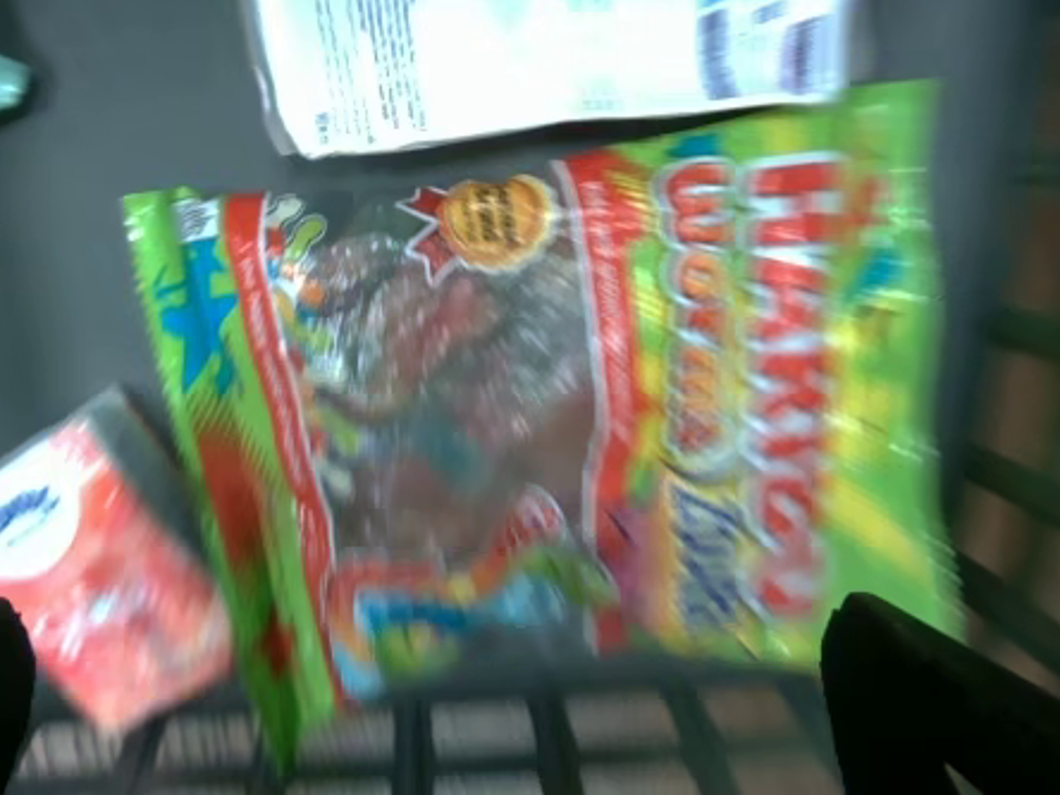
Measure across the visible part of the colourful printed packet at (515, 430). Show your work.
Actual span ≈ 17.7 cm
Endpoints: (200, 477), (933, 370)
Apparent span = √((933 − 200)² + (477 − 370)²) = 741 px
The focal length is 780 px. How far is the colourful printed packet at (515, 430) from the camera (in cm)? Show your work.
Distance = focal length × actual span / apparent span = 780 × 17.7 / 741 = 18.6 cm
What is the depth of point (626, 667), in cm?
20.6
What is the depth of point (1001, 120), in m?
0.167
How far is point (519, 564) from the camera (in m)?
0.188
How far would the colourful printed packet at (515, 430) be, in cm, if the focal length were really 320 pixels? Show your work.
Distance = focal length × actual span / apparent span = 320 × 17.7 / 741 = 7.6 cm
